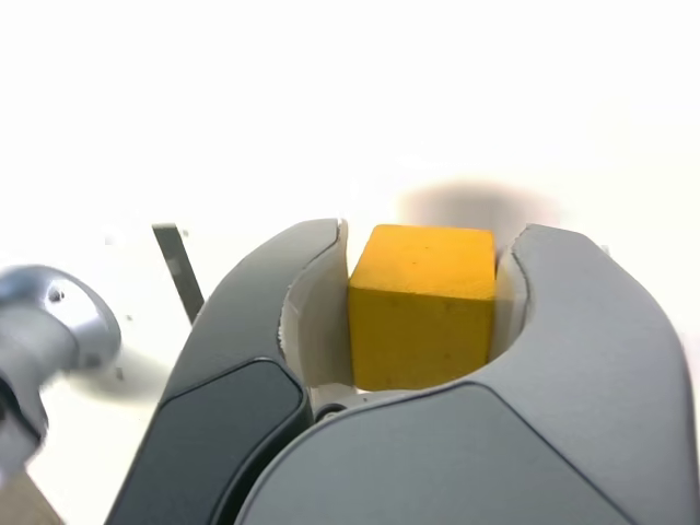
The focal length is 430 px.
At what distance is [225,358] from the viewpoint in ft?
0.246

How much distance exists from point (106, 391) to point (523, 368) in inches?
16.50

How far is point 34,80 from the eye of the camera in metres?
0.258

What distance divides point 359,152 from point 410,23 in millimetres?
70

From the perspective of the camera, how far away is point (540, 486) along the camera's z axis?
49 mm

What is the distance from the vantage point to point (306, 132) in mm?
244

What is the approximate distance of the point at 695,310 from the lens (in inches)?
9.93

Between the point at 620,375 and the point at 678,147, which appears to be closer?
the point at 620,375

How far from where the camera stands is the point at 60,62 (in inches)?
9.84

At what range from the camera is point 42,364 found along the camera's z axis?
0.993 ft

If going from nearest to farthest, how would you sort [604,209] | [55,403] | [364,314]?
1. [364,314]
2. [604,209]
3. [55,403]

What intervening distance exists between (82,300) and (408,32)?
0.296m

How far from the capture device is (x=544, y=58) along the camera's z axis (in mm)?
206

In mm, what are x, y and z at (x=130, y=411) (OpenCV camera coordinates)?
(-202, 139, 395)

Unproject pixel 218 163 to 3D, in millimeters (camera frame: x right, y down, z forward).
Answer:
(-79, -61, 262)

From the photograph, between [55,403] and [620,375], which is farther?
[55,403]

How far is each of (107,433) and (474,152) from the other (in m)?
0.425

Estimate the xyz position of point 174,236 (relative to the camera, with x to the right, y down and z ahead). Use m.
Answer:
(-0.119, -0.018, 0.294)

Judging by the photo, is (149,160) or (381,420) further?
(149,160)

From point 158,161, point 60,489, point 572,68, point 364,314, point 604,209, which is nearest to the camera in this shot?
point 364,314

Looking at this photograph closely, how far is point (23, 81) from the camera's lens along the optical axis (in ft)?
0.852

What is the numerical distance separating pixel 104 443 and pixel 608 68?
0.515 metres

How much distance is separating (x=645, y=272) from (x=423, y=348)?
0.667 ft
